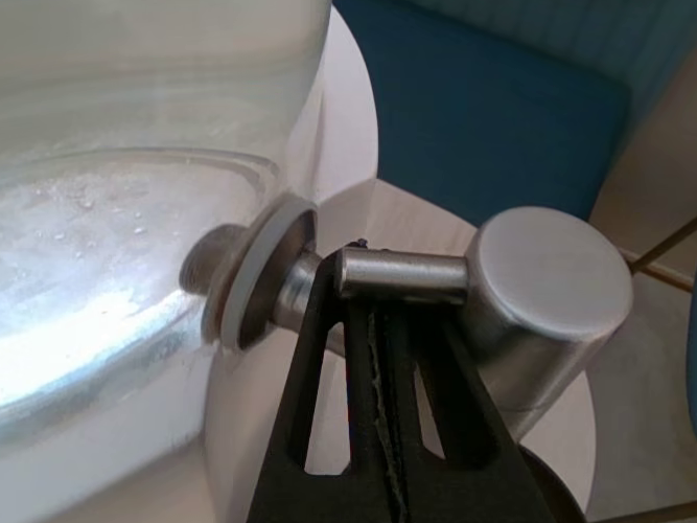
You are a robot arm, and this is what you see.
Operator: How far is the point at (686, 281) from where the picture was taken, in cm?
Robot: About 140.1 centimetres.
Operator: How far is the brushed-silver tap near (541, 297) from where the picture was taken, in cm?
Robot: About 9.8 centimetres.
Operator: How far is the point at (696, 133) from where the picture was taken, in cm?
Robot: About 116.2 centimetres.
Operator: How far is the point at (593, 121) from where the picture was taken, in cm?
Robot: About 103.1 centimetres.
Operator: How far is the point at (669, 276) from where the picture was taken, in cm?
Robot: About 141.0 centimetres.
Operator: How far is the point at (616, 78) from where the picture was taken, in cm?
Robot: About 109.0 centimetres.
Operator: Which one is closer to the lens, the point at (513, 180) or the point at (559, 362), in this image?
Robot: The point at (559, 362).
